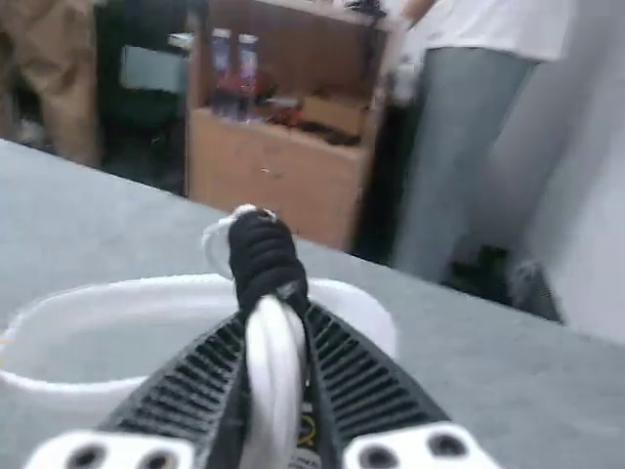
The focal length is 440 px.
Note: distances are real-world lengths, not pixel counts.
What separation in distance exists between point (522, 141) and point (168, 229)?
4.713 feet

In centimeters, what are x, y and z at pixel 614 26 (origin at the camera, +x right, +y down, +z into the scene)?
(91.3, -60.2, 130.8)

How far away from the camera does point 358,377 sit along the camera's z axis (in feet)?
0.313

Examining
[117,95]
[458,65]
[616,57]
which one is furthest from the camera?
[117,95]

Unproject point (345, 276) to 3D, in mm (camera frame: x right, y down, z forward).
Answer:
(42, 53, 497)

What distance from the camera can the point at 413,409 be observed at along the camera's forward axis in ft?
0.283

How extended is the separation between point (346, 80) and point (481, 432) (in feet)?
4.200

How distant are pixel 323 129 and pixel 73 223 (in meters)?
1.071

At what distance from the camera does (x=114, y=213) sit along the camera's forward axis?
50.3 cm

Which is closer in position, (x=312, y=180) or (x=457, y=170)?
(x=457, y=170)

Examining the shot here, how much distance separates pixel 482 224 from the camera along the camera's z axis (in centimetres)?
174.1

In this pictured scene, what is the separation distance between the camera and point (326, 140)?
1.382 meters

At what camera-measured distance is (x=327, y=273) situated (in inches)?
19.47

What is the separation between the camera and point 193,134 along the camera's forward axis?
1.411 meters

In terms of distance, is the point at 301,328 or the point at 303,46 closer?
the point at 301,328

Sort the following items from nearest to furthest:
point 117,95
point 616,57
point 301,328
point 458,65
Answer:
point 301,328
point 458,65
point 616,57
point 117,95

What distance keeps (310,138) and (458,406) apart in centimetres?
108.7

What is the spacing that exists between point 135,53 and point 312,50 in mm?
731

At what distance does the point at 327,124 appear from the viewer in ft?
4.693

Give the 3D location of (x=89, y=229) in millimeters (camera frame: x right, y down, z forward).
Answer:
(-232, 0, 472)

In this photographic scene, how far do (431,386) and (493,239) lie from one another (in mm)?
1495

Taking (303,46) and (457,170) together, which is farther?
(303,46)

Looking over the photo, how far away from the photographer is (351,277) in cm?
49.8
